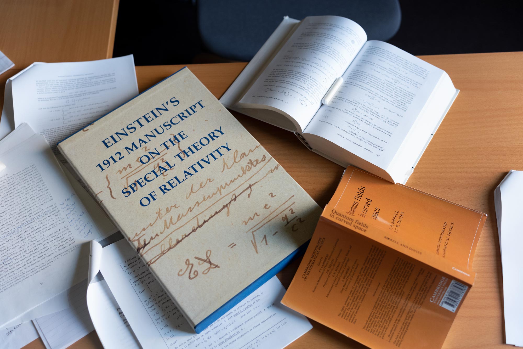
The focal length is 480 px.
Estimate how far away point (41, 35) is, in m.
0.82
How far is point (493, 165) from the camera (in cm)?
69.6
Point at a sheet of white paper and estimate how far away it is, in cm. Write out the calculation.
Position in the image: (71, 94)
Edges: (13, 112), (135, 76)
Size in pixels = √((135 − 13)² + (112 − 76)²) = 127 px
Actual size ≈ 20.0 cm
Depth = focal length × actual size ÷ size in pixels = 480 × 20.0 ÷ 127 = 75.6 cm
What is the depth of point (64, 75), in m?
0.78
